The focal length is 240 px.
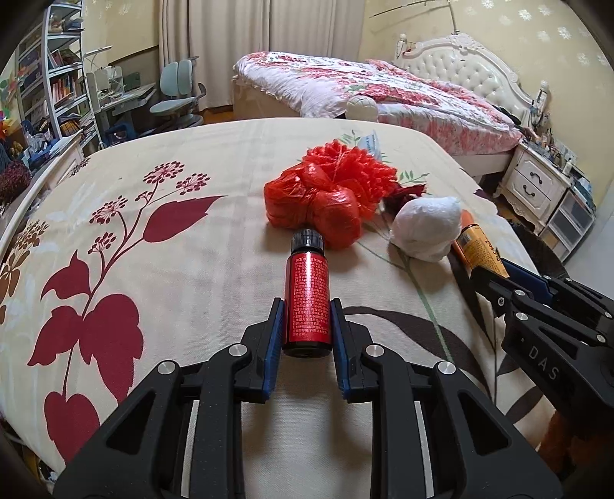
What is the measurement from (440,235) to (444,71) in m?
2.72

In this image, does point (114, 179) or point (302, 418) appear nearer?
point (302, 418)

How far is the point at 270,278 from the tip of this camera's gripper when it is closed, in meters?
0.04

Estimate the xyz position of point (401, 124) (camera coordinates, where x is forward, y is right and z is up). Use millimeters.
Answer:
(664, 309, 406)

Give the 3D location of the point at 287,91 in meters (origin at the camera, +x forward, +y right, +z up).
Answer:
(0.759, -0.079, 0.597)

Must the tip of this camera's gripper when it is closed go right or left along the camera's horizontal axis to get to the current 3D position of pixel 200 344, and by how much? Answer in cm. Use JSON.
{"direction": "left", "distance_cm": 6.3}

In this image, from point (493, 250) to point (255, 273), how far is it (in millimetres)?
171

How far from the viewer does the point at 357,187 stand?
0.16 m

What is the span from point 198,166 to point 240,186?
8.1cm

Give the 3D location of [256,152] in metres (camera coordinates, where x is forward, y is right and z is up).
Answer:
(0.277, -0.065, 0.120)

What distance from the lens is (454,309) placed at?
0.473ft

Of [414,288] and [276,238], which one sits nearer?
[414,288]

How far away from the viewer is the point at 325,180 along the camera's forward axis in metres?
0.17

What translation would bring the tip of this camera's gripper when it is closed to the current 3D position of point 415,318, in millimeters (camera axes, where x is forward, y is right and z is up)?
(9, 71, -12)

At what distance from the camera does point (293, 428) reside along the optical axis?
3.71 inches

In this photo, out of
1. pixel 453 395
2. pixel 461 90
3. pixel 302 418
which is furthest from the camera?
pixel 461 90

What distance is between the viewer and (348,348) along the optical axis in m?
0.08

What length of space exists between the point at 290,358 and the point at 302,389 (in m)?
0.02

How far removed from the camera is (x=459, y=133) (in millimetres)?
805

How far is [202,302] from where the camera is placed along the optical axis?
139mm

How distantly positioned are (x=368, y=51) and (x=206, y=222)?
3597 mm

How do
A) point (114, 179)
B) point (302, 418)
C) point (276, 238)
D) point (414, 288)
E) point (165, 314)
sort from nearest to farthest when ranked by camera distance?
point (302, 418), point (165, 314), point (414, 288), point (276, 238), point (114, 179)

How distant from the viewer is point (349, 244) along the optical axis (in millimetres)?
164

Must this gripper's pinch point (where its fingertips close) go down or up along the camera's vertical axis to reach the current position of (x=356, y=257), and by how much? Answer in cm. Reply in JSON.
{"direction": "up", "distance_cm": 2.8}

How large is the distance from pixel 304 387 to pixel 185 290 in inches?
3.88

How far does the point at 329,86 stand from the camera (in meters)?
0.62

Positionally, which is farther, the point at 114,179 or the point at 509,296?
the point at 114,179
